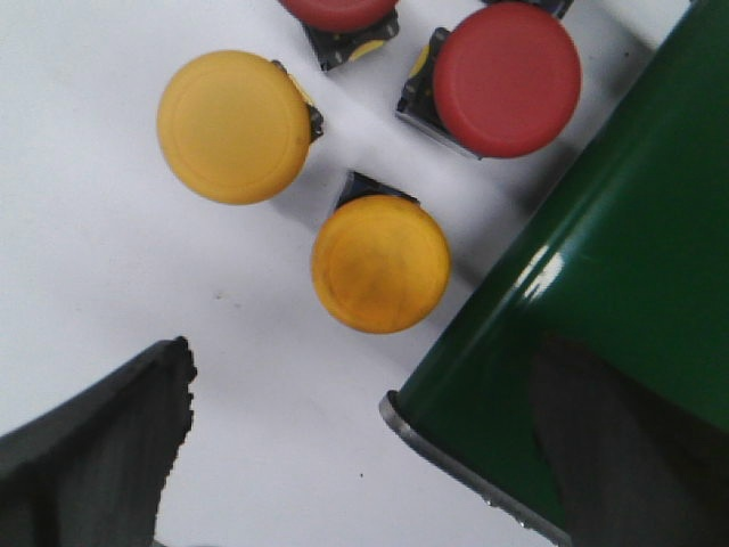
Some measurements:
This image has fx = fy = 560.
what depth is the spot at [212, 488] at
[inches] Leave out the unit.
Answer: 9.4
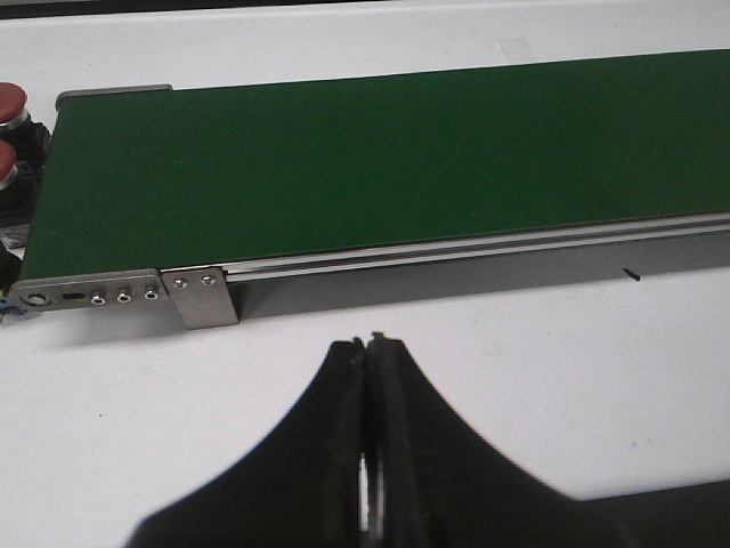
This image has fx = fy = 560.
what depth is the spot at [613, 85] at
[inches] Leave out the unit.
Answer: 16.2
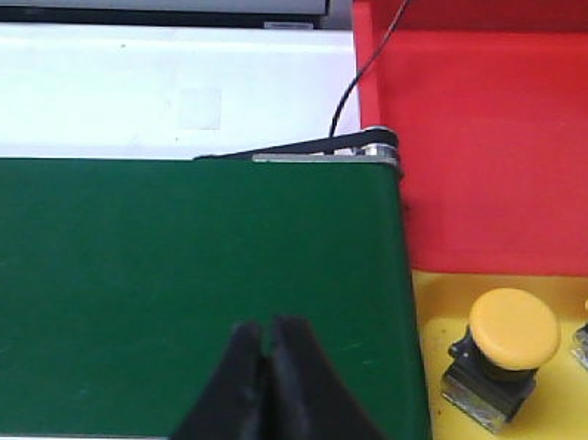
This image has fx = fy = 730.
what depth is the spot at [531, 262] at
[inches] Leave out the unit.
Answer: 15.8
